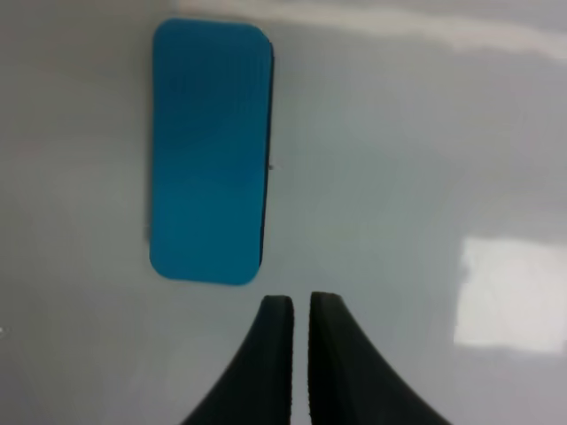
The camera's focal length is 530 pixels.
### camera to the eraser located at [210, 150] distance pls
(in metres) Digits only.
0.232

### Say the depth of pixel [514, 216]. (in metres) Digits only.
0.252

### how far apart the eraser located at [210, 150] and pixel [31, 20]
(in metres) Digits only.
0.105

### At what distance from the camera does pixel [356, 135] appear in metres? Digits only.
0.250

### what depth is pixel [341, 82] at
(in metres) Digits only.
0.246

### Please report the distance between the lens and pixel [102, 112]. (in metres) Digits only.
0.252

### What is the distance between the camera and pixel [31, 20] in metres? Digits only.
0.247

